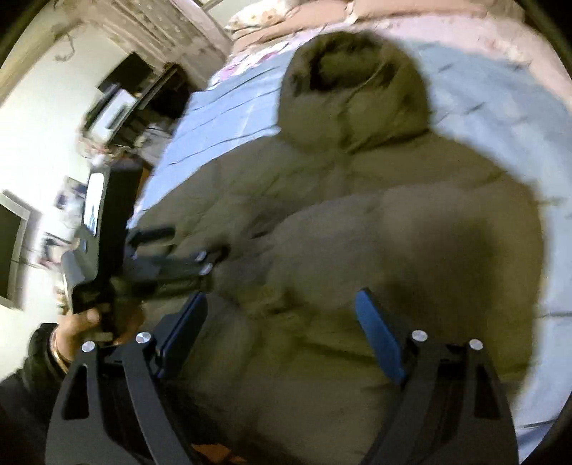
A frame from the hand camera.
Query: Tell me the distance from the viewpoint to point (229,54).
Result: 1175mm
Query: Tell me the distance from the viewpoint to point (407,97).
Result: 255mm
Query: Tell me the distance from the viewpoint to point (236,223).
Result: 373mm
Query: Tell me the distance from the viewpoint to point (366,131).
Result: 292mm
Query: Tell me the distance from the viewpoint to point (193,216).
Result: 427mm
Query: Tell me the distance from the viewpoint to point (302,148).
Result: 363mm
